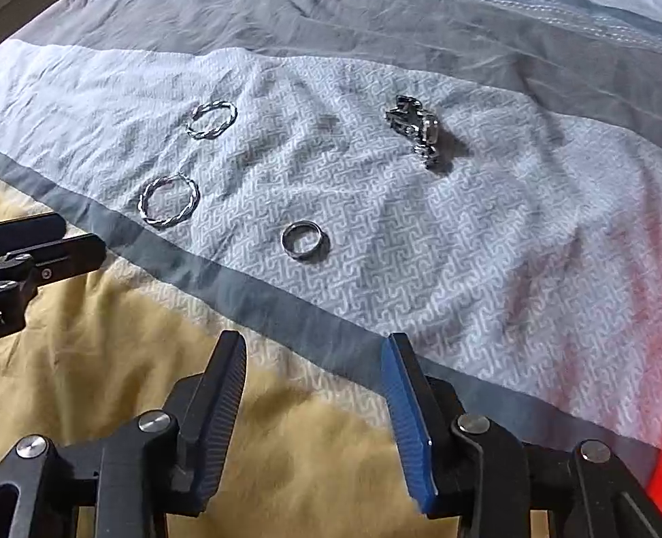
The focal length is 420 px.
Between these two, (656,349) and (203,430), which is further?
(656,349)

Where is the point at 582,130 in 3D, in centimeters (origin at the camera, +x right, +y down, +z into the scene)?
(16.0, -8.3, 22.1)

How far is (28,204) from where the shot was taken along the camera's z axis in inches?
10.77

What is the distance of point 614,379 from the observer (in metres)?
0.15

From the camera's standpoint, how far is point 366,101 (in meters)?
0.26

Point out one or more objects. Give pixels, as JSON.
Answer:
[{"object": "small ring", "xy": [304, 241]}, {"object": "chain bracelet", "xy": [418, 130]}, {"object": "twisted bangle", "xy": [169, 200]}]

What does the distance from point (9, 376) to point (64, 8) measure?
0.72 meters

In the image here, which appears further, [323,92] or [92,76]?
[92,76]

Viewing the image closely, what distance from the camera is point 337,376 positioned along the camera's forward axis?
175 mm

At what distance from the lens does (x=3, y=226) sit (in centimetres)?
17.4

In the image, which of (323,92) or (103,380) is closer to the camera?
(103,380)

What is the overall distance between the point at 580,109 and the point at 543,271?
134 mm

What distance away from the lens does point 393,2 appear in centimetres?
34.2

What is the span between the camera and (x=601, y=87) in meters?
0.24

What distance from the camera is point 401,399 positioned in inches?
3.99

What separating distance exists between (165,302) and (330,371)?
9.5 cm

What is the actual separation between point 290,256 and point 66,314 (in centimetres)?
13.9

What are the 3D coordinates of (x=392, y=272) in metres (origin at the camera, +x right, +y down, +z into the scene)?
(0.029, 0.002, 0.196)
